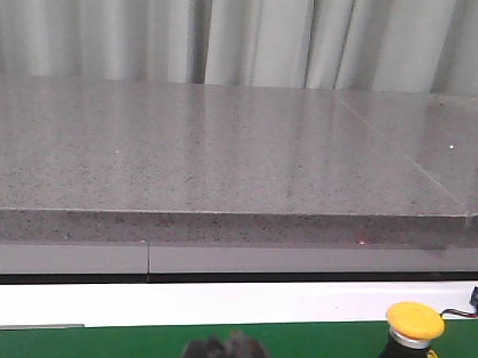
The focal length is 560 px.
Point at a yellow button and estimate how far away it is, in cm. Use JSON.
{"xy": [415, 319], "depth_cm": 38.6}
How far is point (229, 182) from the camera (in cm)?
69.4
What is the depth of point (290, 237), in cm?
64.2
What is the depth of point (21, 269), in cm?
64.1
